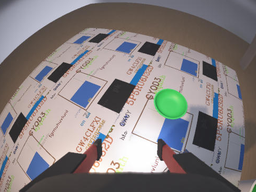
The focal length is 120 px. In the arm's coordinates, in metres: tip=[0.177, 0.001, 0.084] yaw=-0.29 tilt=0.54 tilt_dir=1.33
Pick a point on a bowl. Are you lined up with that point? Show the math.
Bowl: at (170, 104)
Where the gripper would land: (130, 154)
Error right in the image ≈ 0.093 m
Error up in the image ≈ 0.111 m
Image right, in the arm's axes = (cos(yaw), sin(yaw)) = (cos(-0.29), sin(-0.29)) = (0.958, -0.286)
Image up, in the arm's axes = (-sin(yaw), cos(yaw)) = (0.286, 0.958)
Move = error right × image right + error up × image up = 0.093 × (0.958, -0.286) + 0.111 × (0.286, 0.958) = (0.121, 0.080) m
New position = tip + move = (0.177, 0.001) + (0.121, 0.080) = (0.298, 0.081) m
Distance to move = √(0.121² + 0.080²) = 0.145 m
Lined up (within 0.02 m)? 0.145 ≥ 0.02, so no
